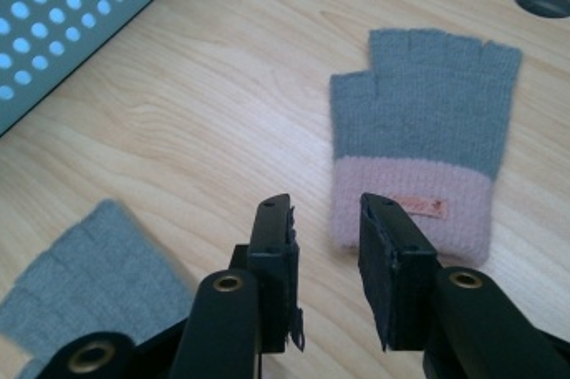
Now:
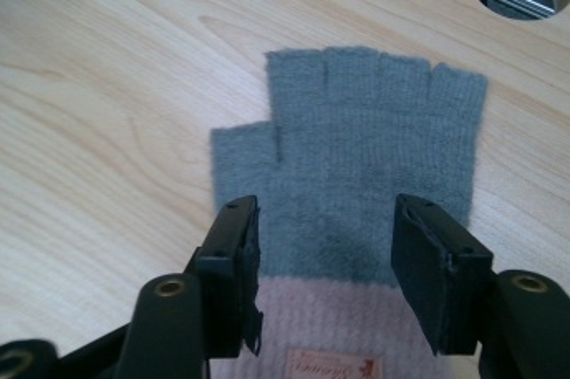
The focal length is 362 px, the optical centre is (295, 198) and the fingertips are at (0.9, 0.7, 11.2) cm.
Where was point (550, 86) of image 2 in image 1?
[569, 60]
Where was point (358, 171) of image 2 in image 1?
[431, 100]
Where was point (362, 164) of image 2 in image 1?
[433, 97]
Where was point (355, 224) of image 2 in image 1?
[429, 129]
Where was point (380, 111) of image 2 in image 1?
[446, 68]
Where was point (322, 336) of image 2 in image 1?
[407, 188]
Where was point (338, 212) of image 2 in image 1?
[417, 121]
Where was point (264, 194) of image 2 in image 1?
[366, 113]
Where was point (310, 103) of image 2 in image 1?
[398, 61]
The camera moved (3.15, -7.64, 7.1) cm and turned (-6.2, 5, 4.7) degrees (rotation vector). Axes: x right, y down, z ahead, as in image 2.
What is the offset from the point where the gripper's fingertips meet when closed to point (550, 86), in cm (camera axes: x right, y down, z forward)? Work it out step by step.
In image 1: (569, 60)
Lens distortion: small
Without the rotation = (569, 60) rotated by (6.2, -5, -4.7) degrees = (521, 2)
Parallax in y = 2 − 86 = -84 px
Pixels from centre = 2 − 198 = -196 px
Depth = (focal length × move down − pixels from centre × move ahead) / parallax = (362 × (-7.64) − (-196) × 7.1) / (-84) = (-2765.68 − (-1391.6)) / (-84) = -1374.08 / (-84) = 16.4 cm
Right of the camera = (x − centre x) × depth / focal length = (550 − 295) × 16.4 / 362 = 11.6 cm
Down from the camera = (y − centre y) × depth / focal length = (86 − 198) × 16.4 / 362 = -5.1 cm
Offset = (right, down, depth) − fingertips = (11.6, -5.1, 16.4) − (0.9, 0.7, 11.2) = (10.7, -5.8, 5.2) cm
Between the fingers? no
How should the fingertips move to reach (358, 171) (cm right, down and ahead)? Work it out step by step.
In image 1: (431, 100)
Lens distortion: small
Without the rotation = (431, 100) rotated by (6.2, -5, -4.7) degrees = (390, 50)
Parallax in y = 50 − 171 = -121 px
Pixels from centre = 50 − 198 = -148 px
Depth = (focal length × move down − pixels from centre × move ahead) / parallax = (362 × (-7.64) − (-148) × 7.1) / (-121) = (-2765.68 − (-1050.8)) / (-121) = -1714.88 / (-121) = 14.2 cm
Right of the camera = (x − centre x) × depth / focal length = (358 − 295) × 14.2 / 362 = 2.5 cm
Down from the camera = (y − centre y) × depth / focal length = (171 − 198) × 14.2 / 362 = -1.1 cm
Offset = (right, down, depth) − fingertips = (2.5, -1.1, 14.2) − (0.9, 0.7, 11.2) = (1.6, -1.8, 3.0) cm
Between the fingers? no
